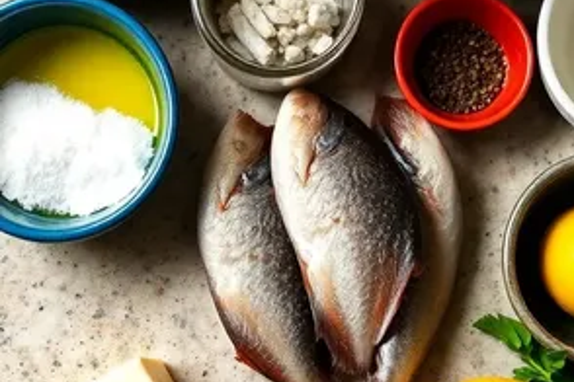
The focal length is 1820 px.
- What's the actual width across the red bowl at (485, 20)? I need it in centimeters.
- approx. 6.3 cm
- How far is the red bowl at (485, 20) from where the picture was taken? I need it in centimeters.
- approx. 83.3 cm
